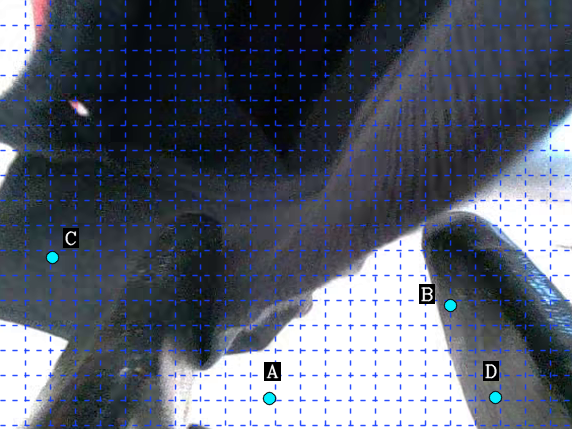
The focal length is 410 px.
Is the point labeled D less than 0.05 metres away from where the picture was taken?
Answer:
no
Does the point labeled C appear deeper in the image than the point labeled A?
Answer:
no
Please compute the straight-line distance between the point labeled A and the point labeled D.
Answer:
0.657 metres
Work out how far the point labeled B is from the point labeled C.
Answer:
0.096 metres
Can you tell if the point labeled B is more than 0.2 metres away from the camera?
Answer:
no
